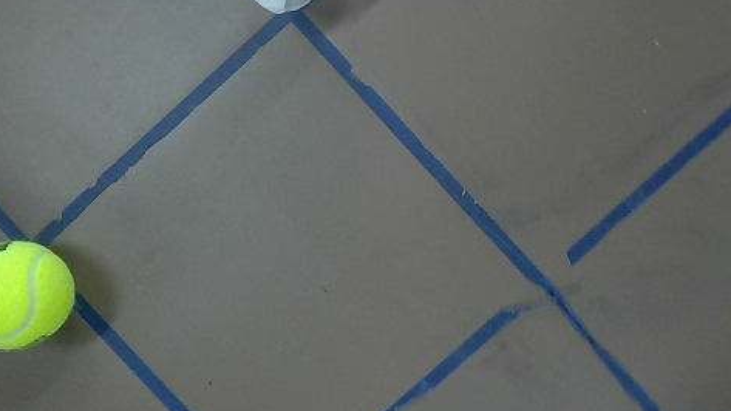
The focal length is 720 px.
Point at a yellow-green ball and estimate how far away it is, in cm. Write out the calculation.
Pixel: (14, 288)
Opposite edges: (12, 241), (12, 348)
Span in pixels = 348 − 241 = 107 px
Actual span ≈ 6.4 cm
Depth = focal length × actual span ÷ span in pixels = 720 × 6.4 ÷ 107 = 43.1 cm
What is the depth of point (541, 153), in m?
0.468
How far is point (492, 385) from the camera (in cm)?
47.7
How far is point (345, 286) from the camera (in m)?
0.476
